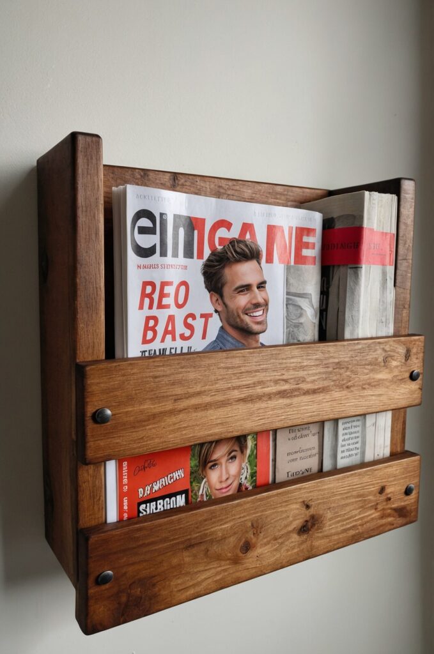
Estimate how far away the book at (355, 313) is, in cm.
63.4
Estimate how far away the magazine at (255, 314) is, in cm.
53.7
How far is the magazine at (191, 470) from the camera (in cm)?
54.9
